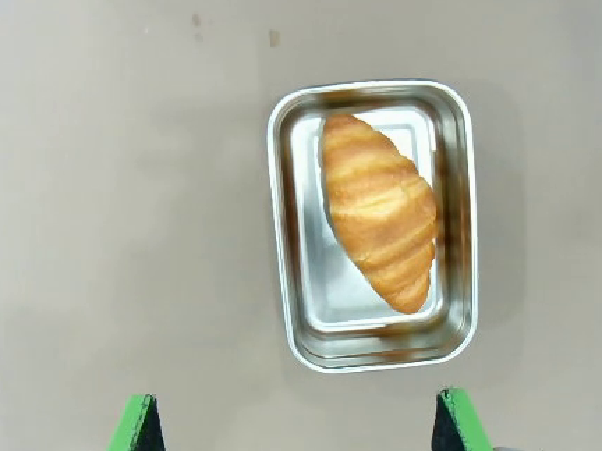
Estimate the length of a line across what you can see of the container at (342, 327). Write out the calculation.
Real size: about 19.5 cm
Edge pixels: (364, 83), (388, 368)
Size in pixels = sqrt((388 - 364)^2 + (368 - 83)^2) = 286 px
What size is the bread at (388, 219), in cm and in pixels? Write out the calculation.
Real size: about 12.2 cm
Edge pixels: (323, 129), (429, 276)
Size in pixels = sqrt((429 - 323)^2 + (276 - 129)^2) = 181 px
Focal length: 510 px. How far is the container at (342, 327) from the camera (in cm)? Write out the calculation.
Distance = focal length * real size / size in pixels = 510 * 19.5 / 286 = 34.8 cm
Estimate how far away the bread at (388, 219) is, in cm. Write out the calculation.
Distance = focal length * real size / size in pixels = 510 * 12.2 / 181 = 34.4 cm
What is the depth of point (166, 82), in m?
0.35
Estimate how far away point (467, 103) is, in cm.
33.9
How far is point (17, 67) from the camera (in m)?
0.35
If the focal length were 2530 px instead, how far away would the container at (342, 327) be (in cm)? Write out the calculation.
Distance = focal length * real size / size in pixels = 2530 * 19.5 / 286 = 172.5 cm
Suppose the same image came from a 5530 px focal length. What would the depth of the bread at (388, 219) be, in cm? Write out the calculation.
Distance = focal length * real size / size in pixels = 5530 * 12.2 / 181 = 372.7 cm
